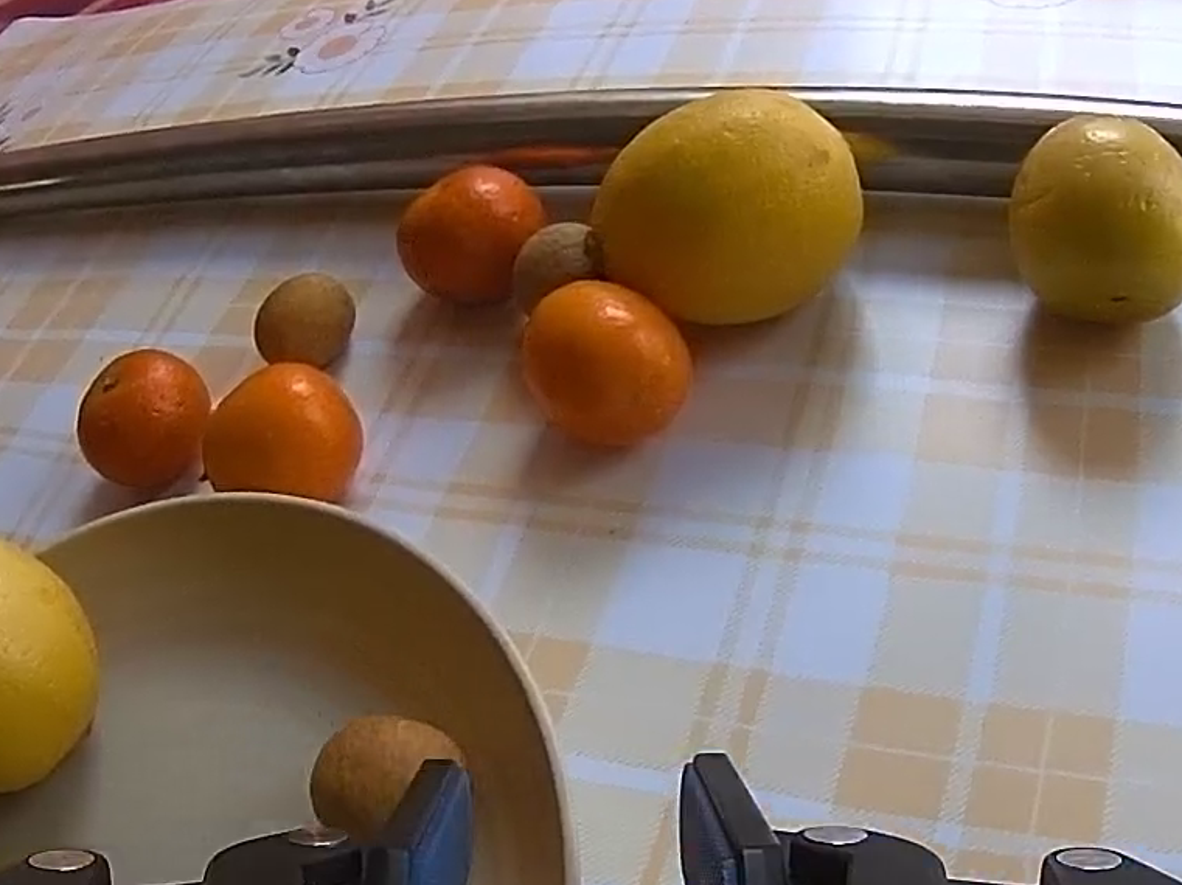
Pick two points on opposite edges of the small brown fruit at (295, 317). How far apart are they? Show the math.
Physical size ≈ 2.7 cm
Edge pixels: (256, 313), (352, 323)
Size in pixels = √((352 - 256)² + (323 - 313)²) = 97 px
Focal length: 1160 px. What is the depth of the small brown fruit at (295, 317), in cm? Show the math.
Distance = focal length × physical size / size in pixels = 1160 × 2.7 / 97 = 32.3 cm
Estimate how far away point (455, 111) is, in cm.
33.0
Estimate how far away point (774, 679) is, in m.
0.22
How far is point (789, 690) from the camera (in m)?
0.22
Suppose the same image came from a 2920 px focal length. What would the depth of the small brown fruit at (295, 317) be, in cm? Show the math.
Distance = focal length × physical size / size in pixels = 2920 × 2.7 / 97 = 81.3 cm
